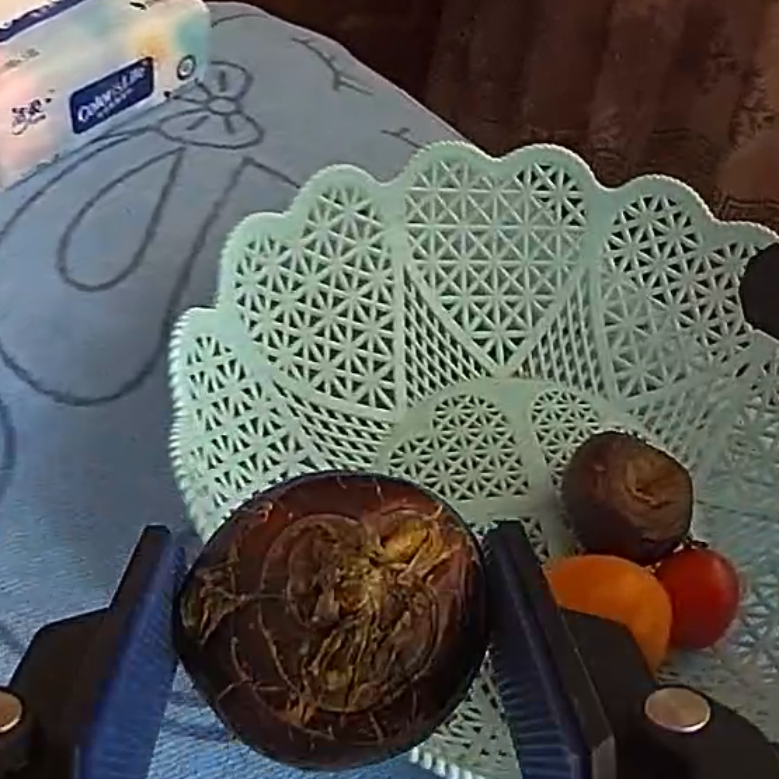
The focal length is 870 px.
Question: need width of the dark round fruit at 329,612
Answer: approx. 1.5 inches

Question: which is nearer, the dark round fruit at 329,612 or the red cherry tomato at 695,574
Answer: the dark round fruit

